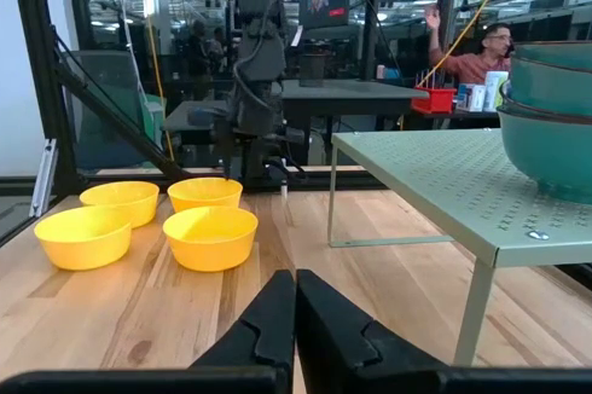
Is the yellow bowl near (210, 231) narrow enough to fit between gripper fingers that open to 0.2 metres?
A: Yes
B: No
Answer: A: Yes
Express, in the camera's frame, the shift needed to bring the top bowl near (219, 191) to the location of the yellow bowl near (210, 231): left/right, up/down, forward/back.
A: 0.001 metres left, 0.062 metres up, 0.103 metres back
B: 0.001 metres left, 0.062 metres down, 0.103 metres back
Answer: B: 0.001 metres left, 0.062 metres down, 0.103 metres back
